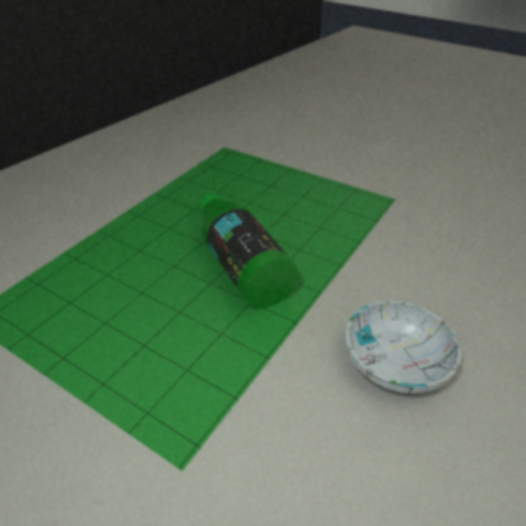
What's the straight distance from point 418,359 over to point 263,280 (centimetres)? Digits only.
15.4
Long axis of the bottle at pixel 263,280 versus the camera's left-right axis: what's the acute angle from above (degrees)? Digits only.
63
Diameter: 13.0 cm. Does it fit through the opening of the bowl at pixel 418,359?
nope
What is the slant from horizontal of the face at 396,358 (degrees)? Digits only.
0
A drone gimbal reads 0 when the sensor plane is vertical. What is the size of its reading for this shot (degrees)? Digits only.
40
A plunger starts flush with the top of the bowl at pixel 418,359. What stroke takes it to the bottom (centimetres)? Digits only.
2.2
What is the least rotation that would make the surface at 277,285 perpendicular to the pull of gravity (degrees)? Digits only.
90
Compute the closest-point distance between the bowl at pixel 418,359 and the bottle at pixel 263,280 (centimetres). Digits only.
6.8
